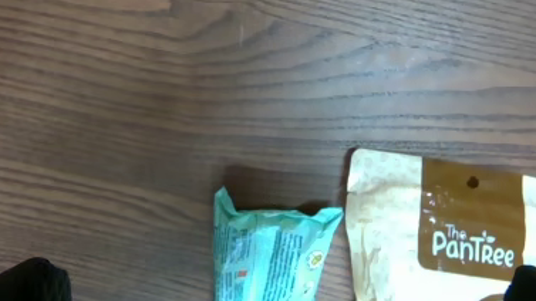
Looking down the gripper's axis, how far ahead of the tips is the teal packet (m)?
0.139
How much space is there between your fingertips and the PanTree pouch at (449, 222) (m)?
0.207
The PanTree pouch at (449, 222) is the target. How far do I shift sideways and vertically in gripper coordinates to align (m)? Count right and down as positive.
(0.100, 0.101)
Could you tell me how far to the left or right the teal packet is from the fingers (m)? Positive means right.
-0.007
